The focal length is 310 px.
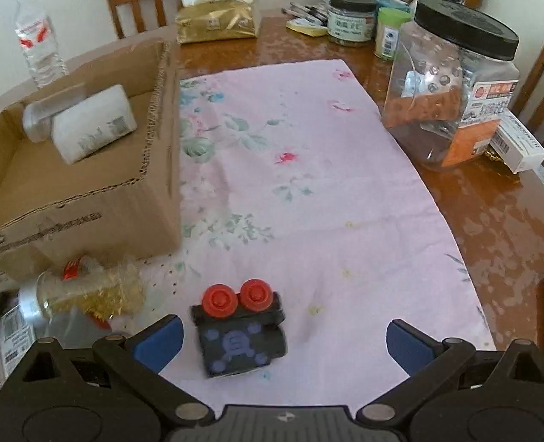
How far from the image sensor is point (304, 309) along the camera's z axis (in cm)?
19.6

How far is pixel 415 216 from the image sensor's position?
0.23 metres

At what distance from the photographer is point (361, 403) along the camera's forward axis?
0.520ft

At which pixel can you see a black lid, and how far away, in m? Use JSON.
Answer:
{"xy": [465, 29], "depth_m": 0.164}

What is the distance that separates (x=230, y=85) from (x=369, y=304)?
11.73 inches

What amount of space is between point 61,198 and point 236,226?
17.3 centimetres

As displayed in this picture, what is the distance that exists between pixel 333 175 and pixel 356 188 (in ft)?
0.08

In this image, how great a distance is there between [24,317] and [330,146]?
0.950ft

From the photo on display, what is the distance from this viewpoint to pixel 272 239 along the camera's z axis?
0.23 meters

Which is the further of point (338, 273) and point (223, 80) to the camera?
point (223, 80)

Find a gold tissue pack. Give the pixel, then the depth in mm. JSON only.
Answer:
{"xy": [218, 19], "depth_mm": 427}

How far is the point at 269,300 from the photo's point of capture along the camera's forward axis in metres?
0.17

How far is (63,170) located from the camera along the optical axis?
273mm

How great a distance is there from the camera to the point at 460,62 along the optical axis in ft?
0.61

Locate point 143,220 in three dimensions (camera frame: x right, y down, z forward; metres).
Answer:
(-0.080, -0.001, 0.186)

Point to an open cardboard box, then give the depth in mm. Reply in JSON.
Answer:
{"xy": [84, 219], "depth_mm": 169}

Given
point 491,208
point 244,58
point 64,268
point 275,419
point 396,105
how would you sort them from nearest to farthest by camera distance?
point 275,419
point 64,268
point 491,208
point 396,105
point 244,58

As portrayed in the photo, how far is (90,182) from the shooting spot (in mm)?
256

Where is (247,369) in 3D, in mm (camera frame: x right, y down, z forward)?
(-14, 80, 158)
